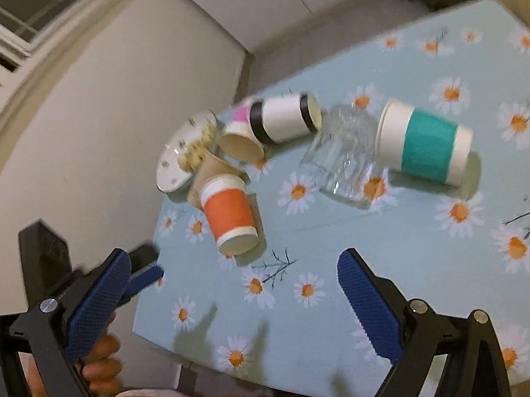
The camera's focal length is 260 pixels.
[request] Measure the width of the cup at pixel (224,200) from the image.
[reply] The cup at pixel (224,200): about 5.9 centimetres.
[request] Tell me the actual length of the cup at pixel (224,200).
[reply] I'd put the cup at pixel (224,200) at 11.1 centimetres.
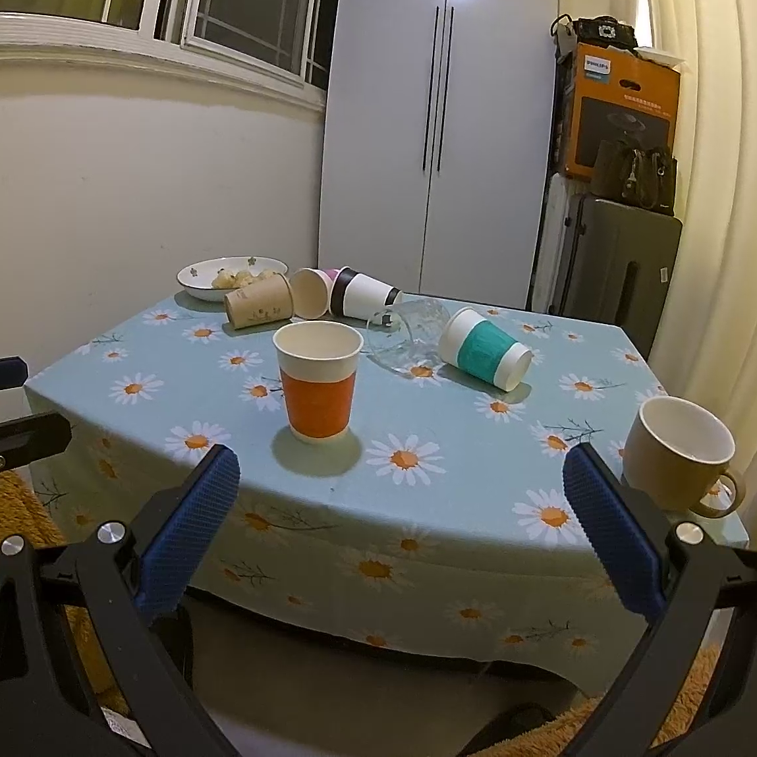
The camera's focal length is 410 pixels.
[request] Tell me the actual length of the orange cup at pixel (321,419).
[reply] I'd put the orange cup at pixel (321,419) at 10.3 centimetres.
